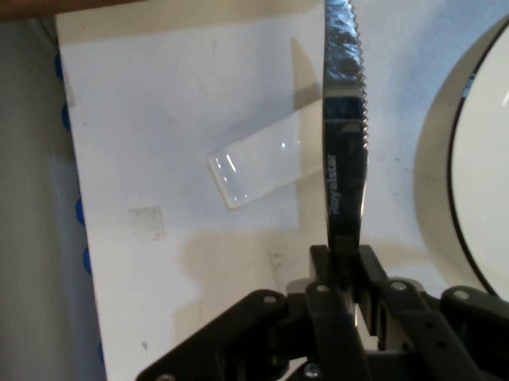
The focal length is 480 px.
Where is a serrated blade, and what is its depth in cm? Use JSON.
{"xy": [345, 152], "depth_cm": 16.7}
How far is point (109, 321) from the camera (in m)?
0.276
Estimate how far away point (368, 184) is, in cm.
24.4
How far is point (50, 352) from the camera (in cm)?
55.4
